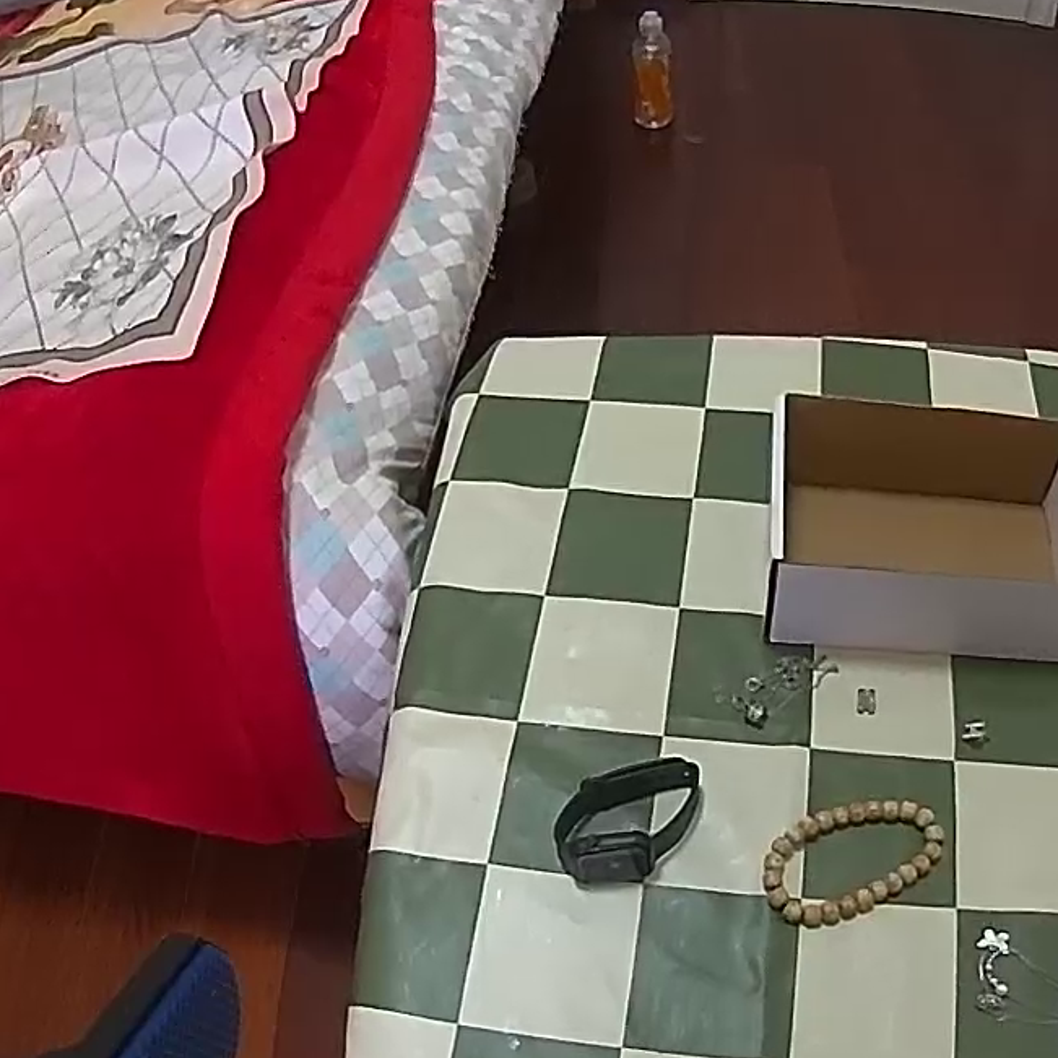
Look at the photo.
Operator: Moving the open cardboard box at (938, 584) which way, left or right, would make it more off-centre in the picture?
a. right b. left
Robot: a. right
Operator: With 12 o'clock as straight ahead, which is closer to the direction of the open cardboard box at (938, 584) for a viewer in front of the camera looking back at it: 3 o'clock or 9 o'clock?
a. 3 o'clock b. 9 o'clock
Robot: b. 9 o'clock
